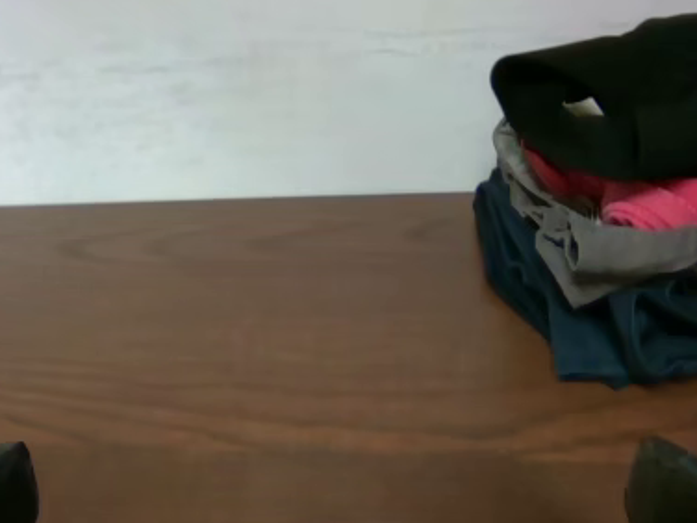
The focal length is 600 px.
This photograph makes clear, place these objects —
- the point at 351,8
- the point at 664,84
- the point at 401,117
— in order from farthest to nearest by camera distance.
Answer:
the point at 401,117 → the point at 351,8 → the point at 664,84

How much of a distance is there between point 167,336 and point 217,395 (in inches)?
3.27

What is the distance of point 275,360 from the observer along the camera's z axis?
39.9 cm

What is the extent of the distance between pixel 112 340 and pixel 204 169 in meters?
0.25

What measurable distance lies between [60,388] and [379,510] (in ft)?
0.75

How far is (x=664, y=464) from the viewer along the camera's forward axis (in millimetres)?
87

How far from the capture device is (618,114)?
37.3 cm

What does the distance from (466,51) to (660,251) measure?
305 mm

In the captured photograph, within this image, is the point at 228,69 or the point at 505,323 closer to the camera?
the point at 505,323

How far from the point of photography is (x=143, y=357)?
41.2cm

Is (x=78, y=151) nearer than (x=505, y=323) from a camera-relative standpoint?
No

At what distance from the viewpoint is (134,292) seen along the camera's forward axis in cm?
48.8

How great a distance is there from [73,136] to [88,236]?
0.12m

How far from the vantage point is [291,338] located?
42.1 cm

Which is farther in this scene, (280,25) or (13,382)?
(280,25)

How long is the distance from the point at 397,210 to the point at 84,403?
335 millimetres

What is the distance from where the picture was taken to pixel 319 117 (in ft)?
1.94

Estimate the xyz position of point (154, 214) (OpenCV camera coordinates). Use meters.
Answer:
(-0.203, -0.049, 0.621)

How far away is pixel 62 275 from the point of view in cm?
52.2

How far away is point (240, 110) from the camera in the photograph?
1.951ft

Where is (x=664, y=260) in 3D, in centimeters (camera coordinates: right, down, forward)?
(16.0, 0.0, 31.1)

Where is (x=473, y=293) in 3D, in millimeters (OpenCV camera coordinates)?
(93, 24, 454)

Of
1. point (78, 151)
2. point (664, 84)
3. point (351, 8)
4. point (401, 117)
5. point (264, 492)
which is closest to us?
point (264, 492)
